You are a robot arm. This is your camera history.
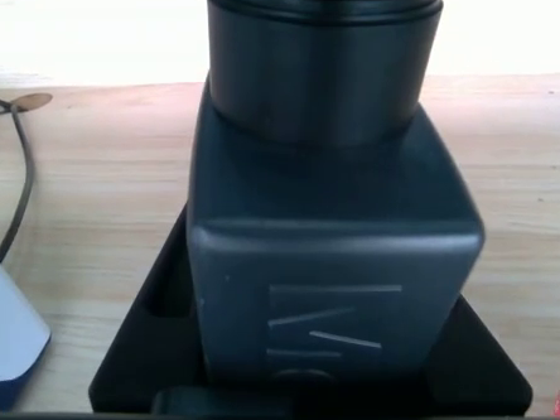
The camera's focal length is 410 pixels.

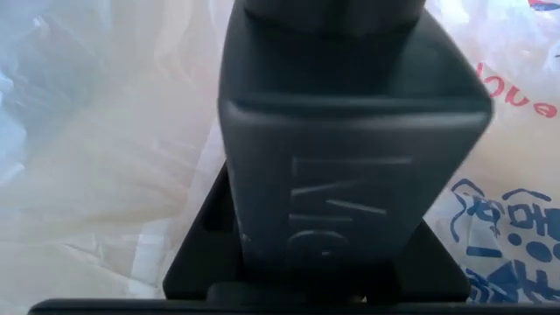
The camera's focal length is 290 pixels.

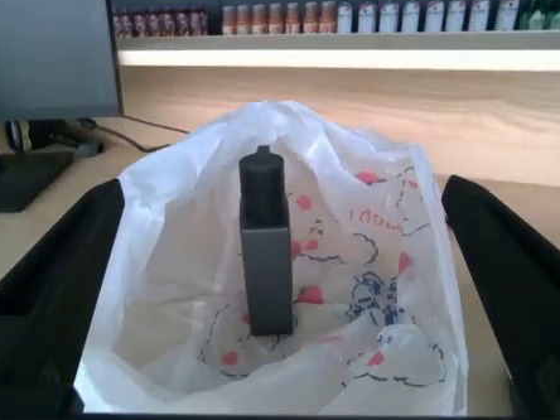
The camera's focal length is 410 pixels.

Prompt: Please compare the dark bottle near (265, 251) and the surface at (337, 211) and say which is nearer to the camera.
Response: dark bottle near (265, 251)

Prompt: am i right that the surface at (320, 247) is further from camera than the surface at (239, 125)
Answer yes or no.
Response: yes

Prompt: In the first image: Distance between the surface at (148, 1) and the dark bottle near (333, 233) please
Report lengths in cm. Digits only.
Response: 37.8

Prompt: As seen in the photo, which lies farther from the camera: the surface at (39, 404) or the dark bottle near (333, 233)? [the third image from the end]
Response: surface at (39, 404)

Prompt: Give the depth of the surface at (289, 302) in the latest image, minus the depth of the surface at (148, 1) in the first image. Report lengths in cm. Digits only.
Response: -6.1

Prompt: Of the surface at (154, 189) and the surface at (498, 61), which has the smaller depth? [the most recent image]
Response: surface at (154, 189)

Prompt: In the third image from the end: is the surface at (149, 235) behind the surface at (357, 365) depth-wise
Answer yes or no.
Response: yes

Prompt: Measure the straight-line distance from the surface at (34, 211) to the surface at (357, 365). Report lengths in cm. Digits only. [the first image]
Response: 26.3

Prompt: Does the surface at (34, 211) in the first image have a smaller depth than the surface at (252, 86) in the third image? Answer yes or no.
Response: yes

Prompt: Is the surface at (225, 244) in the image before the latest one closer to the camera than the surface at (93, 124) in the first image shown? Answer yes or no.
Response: yes

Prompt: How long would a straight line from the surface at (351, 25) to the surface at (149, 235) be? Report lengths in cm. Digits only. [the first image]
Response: 20.3

